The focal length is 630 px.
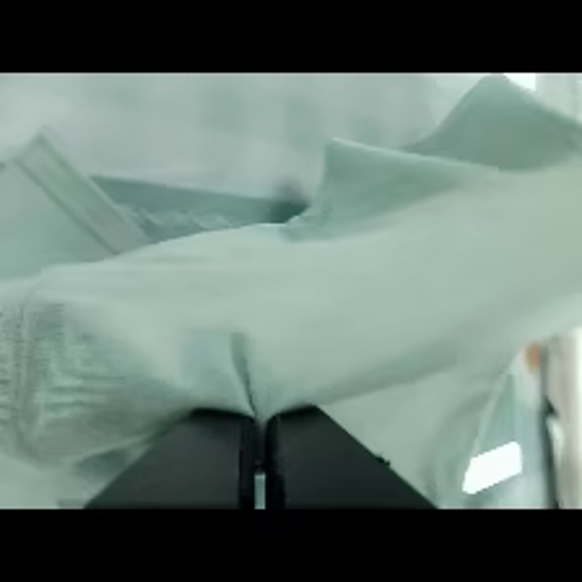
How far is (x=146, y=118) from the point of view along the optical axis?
1.154ft

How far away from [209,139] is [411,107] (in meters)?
0.226

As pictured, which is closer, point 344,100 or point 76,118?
point 76,118

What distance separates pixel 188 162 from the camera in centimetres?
37.0

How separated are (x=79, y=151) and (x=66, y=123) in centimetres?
1.5

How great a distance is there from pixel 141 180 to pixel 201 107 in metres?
0.067

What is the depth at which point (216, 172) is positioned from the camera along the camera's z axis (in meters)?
0.383

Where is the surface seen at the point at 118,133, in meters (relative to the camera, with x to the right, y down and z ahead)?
(-0.083, -0.091, 0.339)

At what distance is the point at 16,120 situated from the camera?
0.989 feet

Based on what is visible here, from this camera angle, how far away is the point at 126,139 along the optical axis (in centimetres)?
34.2

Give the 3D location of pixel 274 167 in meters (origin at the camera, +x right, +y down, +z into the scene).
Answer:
(0.002, -0.089, 0.417)

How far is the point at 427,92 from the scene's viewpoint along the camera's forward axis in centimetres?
54.5

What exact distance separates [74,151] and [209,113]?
0.097 metres

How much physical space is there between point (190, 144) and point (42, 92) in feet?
0.295

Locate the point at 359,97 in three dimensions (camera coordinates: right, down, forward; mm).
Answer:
(69, -158, 483)

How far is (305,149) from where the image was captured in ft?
1.437

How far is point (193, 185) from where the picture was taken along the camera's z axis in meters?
0.371

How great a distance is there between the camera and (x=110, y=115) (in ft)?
1.103

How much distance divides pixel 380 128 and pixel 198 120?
0.592ft
